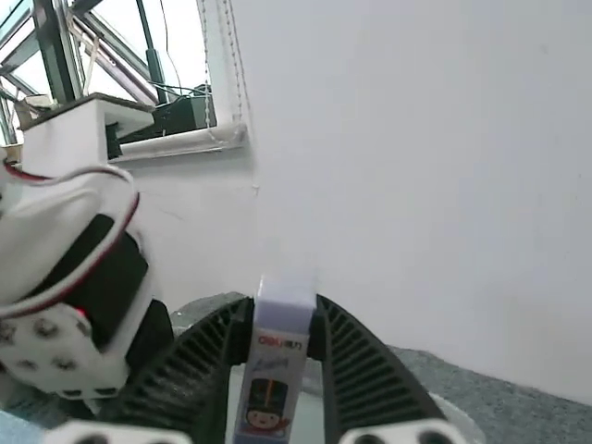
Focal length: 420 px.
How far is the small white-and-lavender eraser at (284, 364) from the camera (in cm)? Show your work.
Actual size: about 1.7 cm
Endpoints: (248, 359), (305, 368)
Size in the image = sqrt((305 - 248)^2 + (368 - 359)^2) = 58 px
Depth = focal length * actual size / size in the image = 420 * 1.7 / 58 = 12.3 cm
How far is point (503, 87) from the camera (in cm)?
31.4
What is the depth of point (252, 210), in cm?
54.0
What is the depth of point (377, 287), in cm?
43.8
